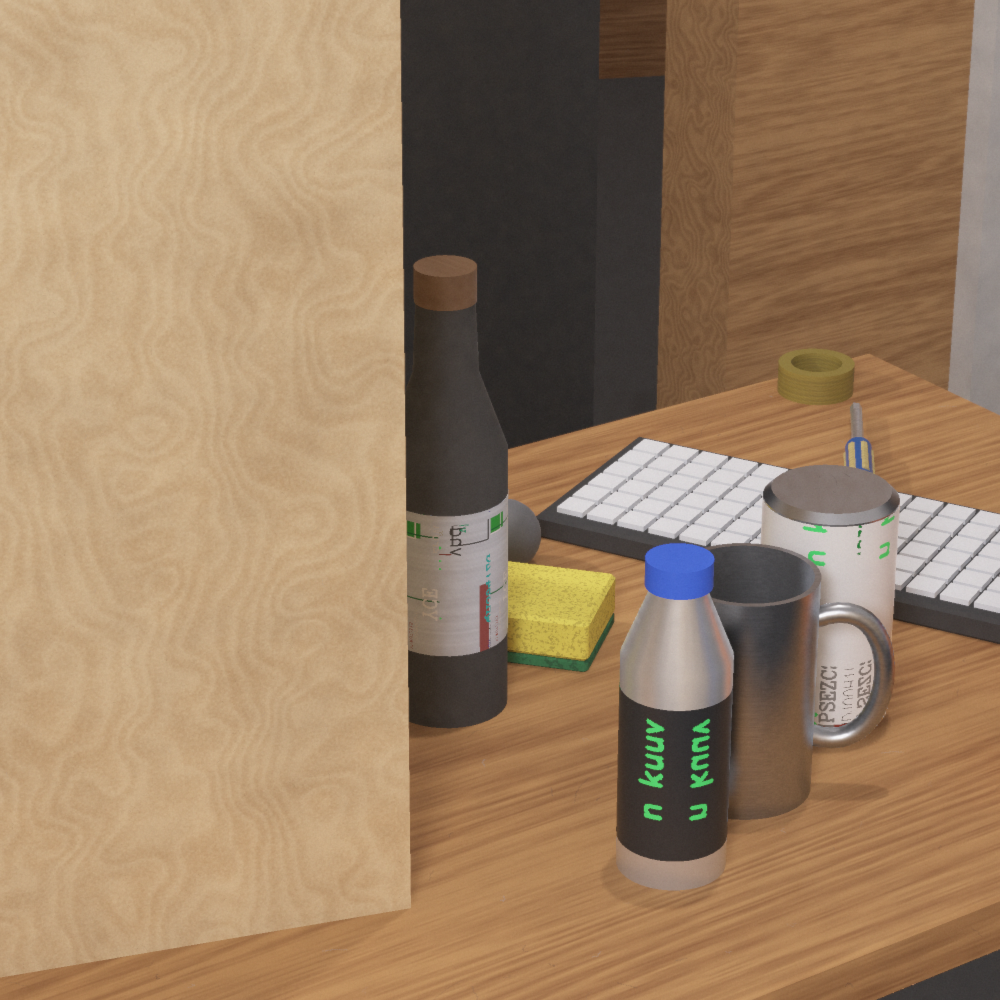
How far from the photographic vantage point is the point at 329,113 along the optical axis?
1.170m

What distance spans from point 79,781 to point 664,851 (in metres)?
0.265

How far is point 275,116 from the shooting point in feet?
3.818

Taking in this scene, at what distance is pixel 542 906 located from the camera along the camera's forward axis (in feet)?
4.368

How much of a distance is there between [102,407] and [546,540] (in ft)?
1.728

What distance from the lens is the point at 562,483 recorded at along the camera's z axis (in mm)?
1751

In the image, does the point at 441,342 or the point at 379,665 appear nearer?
the point at 379,665

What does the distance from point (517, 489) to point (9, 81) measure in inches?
26.16

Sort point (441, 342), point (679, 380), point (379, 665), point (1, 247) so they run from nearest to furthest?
point (1, 247)
point (379, 665)
point (441, 342)
point (679, 380)

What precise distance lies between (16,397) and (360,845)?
26.5 centimetres

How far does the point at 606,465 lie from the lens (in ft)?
5.709

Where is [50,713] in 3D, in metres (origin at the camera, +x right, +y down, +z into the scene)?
(-0.185, 0.088, 1.236)

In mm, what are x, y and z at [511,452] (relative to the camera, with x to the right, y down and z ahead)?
(7, -28, 1792)

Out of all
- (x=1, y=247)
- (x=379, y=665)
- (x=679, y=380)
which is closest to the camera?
(x=1, y=247)

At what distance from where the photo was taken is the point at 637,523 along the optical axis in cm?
166.0

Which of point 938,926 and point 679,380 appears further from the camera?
point 679,380

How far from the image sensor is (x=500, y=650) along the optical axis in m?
1.481

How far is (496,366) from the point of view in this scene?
2.183m

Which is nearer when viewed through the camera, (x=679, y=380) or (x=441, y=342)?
(x=441, y=342)

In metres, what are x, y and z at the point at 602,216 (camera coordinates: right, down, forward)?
(0.138, -0.383, 4.053)

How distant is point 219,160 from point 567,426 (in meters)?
1.092

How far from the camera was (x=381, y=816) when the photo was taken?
130.6 centimetres

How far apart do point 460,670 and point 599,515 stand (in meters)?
0.227
